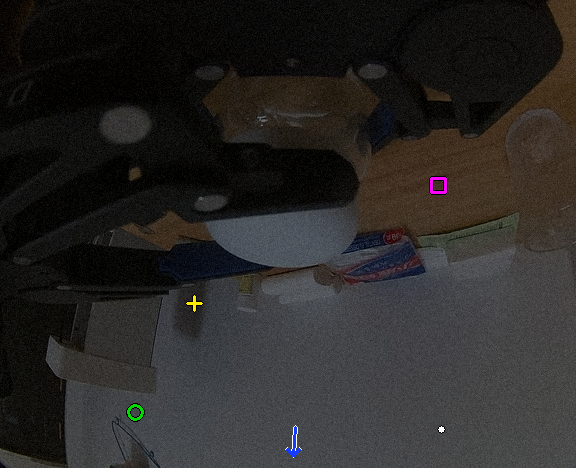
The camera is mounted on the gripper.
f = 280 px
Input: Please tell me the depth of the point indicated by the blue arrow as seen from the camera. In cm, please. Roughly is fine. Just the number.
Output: 38
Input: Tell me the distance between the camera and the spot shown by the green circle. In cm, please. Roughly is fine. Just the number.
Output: 70
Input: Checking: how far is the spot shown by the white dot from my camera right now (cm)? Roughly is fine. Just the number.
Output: 27
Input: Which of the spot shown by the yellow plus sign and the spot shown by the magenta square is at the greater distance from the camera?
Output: spot shown by the yellow plus sign
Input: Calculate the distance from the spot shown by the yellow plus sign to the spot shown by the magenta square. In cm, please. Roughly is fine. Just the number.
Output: 67
